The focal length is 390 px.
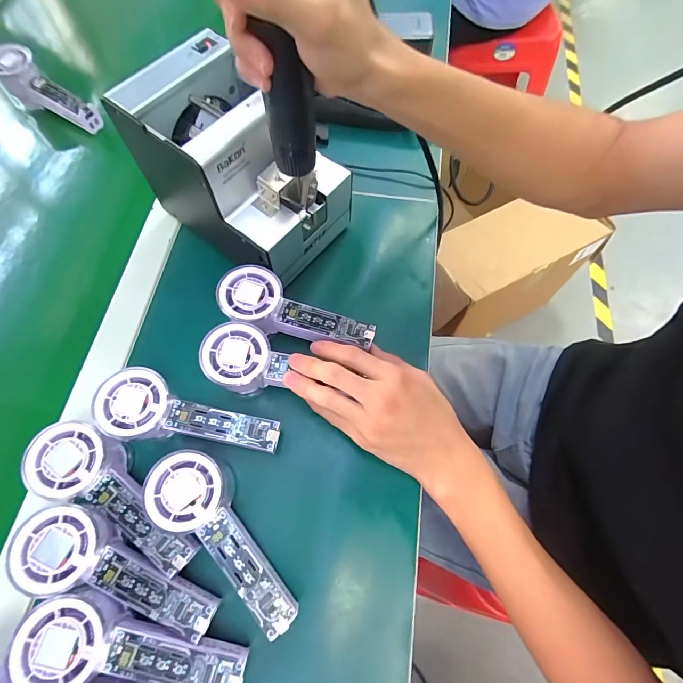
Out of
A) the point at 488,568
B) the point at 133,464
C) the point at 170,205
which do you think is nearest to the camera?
the point at 488,568

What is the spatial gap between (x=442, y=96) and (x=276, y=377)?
0.246 metres

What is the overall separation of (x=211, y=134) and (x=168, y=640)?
0.376 meters

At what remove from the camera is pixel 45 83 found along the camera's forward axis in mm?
514

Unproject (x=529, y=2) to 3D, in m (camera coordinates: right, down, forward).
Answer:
(0.471, -0.851, 0.970)

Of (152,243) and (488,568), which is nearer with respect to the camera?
(488,568)

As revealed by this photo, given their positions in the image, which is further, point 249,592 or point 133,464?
point 133,464

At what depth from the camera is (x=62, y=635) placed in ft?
0.837

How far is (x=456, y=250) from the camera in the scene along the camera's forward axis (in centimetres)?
90.0

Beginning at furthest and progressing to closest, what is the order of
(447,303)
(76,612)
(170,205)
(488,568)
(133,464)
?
(447,303) → (170,205) → (133,464) → (488,568) → (76,612)

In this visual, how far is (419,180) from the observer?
18.83 inches

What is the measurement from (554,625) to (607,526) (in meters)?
0.097

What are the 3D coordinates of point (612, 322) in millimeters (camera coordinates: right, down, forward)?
(904, -65, 1290)

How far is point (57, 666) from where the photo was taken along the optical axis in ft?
0.808

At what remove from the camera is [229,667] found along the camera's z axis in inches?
10.41

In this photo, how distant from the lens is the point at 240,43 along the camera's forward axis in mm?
218

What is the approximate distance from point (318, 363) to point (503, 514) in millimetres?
191

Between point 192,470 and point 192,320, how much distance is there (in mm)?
215

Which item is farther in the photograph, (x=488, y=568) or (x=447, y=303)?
(x=447, y=303)

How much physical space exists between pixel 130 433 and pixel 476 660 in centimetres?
113.2

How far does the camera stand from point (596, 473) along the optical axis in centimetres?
35.2

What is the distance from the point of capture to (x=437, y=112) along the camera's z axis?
0.271 m

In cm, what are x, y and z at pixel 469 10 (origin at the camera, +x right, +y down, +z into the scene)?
(32.7, -85.0, 99.2)
